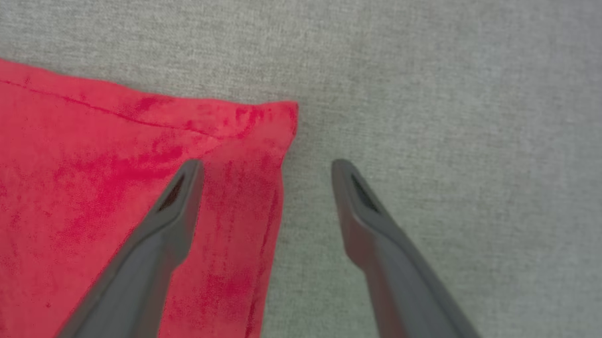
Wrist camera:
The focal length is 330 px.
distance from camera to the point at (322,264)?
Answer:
I'd say 137 mm.
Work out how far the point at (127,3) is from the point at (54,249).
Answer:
103 mm
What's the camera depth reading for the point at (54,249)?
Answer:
Roughly 115 mm from the viewpoint.
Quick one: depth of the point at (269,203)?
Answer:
Close to 130 mm.
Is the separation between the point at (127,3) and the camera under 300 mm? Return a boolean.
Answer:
true
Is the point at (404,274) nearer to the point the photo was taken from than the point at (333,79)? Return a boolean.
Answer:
true
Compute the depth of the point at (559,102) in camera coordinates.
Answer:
About 157 mm.
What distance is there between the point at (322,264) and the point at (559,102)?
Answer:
I'd say 131 mm.
